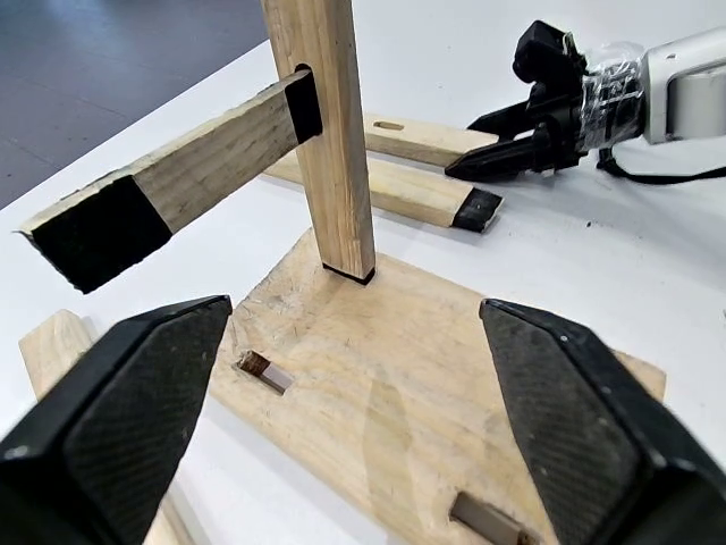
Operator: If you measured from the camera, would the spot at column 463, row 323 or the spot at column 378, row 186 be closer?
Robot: The spot at column 463, row 323.
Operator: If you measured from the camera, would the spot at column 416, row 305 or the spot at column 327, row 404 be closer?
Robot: The spot at column 327, row 404.
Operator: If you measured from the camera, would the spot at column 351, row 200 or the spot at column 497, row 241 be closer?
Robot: The spot at column 351, row 200.
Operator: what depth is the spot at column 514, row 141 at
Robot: 11.4 in.
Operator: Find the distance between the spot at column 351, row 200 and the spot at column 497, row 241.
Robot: 5.6 in.
